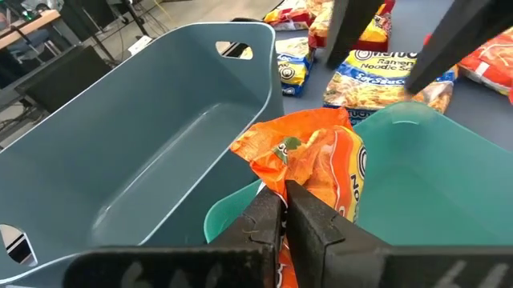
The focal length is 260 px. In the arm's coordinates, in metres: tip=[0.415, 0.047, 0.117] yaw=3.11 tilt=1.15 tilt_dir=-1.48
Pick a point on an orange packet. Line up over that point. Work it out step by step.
Orange packet: pixel (312, 163)
Going straight down, the gripper lands at: (282, 191)
Offset right in the image ≈ 0.015 m
Offset up in the image ≈ 0.006 m
Image right, in the arm's axes = (cos(yaw), sin(yaw)) = (cos(3.11), sin(3.11)) = (-1.000, 0.032)
Image up, in the arm's axes = (-sin(yaw), cos(yaw)) = (-0.032, -1.000)
Move = offset right × image right + offset up × image up = 0.015 × (-1.000, 0.032) + 0.006 × (-0.032, -1.000) = (-0.015, -0.006) m
Target = tip + move = (0.415, 0.047) + (-0.015, -0.006) = (0.400, 0.041) m
Distance to move = √((-0.015)² + (-0.006)²) = 0.016 m
Already lined up (within 0.02 m)? 0.016 < 0.02, so yes
